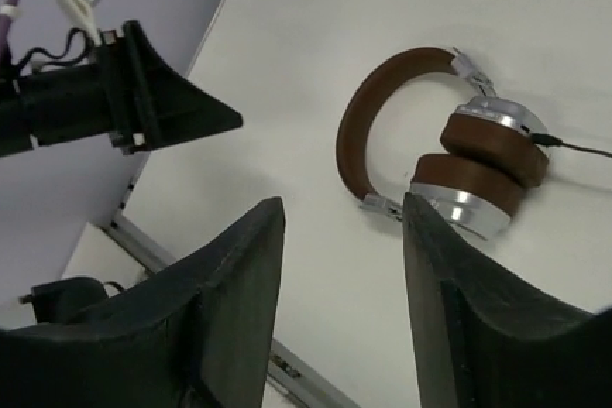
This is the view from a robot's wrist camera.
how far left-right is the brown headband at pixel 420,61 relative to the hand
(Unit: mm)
61 millimeters right.

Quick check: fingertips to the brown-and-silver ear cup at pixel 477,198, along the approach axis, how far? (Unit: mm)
132 millimeters.

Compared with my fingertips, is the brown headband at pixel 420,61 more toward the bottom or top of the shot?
Top.

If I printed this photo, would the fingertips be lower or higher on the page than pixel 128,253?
Higher.

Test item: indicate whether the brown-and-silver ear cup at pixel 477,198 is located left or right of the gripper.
Right.

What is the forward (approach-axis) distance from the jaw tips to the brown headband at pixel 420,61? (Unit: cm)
30.0 centimeters.

